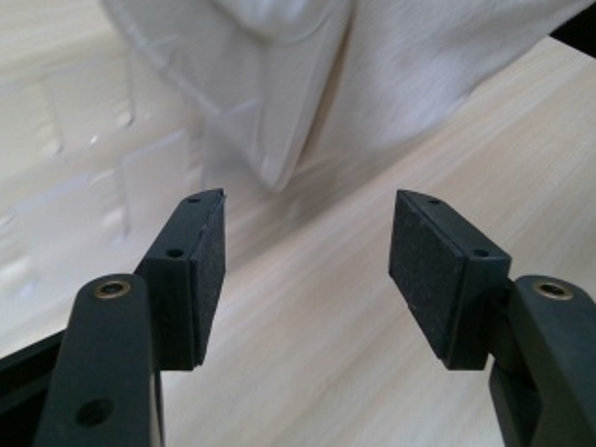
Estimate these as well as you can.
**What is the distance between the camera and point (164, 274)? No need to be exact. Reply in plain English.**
The camera is 8 centimetres from point (164, 274).

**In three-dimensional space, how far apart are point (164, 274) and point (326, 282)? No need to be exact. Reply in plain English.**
I get 14 centimetres.

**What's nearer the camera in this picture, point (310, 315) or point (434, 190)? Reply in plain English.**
Should be point (310, 315).

